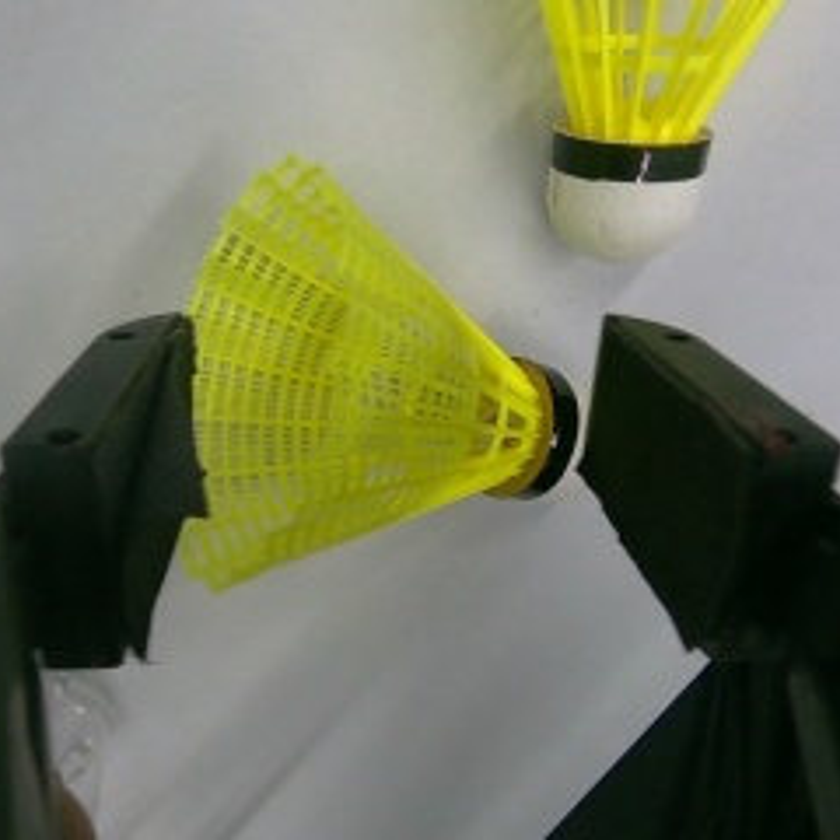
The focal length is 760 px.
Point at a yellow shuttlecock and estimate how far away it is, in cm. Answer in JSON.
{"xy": [369, 414], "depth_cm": 13.2}
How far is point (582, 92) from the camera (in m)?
0.125
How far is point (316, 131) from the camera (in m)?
0.138
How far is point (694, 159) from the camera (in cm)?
12.6
